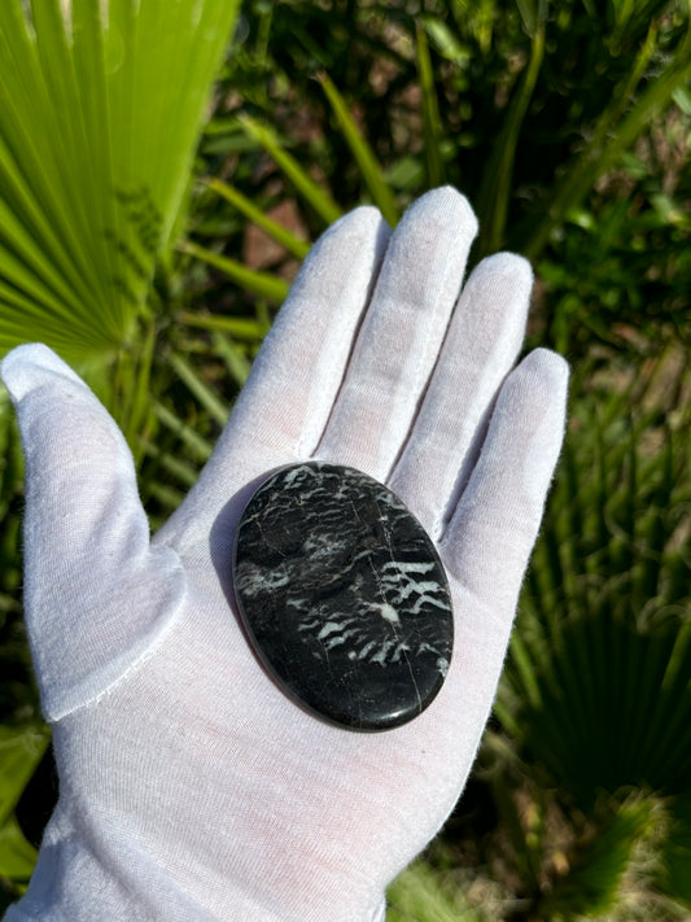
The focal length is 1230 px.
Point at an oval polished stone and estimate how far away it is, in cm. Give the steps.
Pixel: (342, 597)
Endpoints: (283, 470), (402, 721)
Span in the image = √((402 - 283)² + (721 - 470)²) = 278 px
Actual span ≈ 6.9 cm
Depth = focal length × actual span / span in the image = 1230 × 6.9 / 278 = 30.5 cm
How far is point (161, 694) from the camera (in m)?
0.30
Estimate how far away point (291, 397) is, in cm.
33.5
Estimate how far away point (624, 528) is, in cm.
36.7
